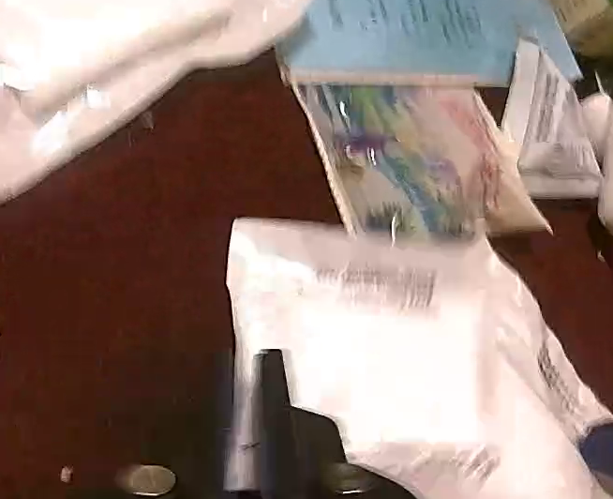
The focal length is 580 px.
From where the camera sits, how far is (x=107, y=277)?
12.9cm

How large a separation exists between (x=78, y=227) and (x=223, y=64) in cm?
7.7

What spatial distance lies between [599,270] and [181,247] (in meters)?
0.177

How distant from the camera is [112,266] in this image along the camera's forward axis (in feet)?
0.431

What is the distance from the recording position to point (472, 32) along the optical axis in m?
0.235

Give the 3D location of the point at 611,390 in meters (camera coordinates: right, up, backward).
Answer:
(0.117, -0.053, -0.194)

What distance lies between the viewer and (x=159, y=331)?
12.9 centimetres

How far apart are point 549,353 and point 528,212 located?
0.048 metres

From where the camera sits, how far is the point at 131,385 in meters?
0.120

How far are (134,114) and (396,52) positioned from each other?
0.108 m

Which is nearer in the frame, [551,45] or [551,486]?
[551,486]

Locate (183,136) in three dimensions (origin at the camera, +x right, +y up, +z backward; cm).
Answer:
(-3.4, 3.2, -15.8)

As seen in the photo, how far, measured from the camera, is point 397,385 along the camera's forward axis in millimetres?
142

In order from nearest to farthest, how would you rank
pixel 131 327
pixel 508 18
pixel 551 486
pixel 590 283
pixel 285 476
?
1. pixel 285 476
2. pixel 131 327
3. pixel 551 486
4. pixel 590 283
5. pixel 508 18

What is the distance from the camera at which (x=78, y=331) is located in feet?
0.394

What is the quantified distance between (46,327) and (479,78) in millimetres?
196

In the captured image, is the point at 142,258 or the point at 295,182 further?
the point at 295,182

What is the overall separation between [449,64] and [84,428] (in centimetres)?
19.2

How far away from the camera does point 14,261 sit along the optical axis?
0.120 m

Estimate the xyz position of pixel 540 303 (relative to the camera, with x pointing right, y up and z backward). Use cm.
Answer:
(8.4, -1.9, -19.5)

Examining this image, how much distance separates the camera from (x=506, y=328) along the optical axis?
16.9cm

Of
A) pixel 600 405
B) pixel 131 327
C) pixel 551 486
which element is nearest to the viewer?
pixel 131 327

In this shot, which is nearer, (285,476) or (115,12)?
(285,476)
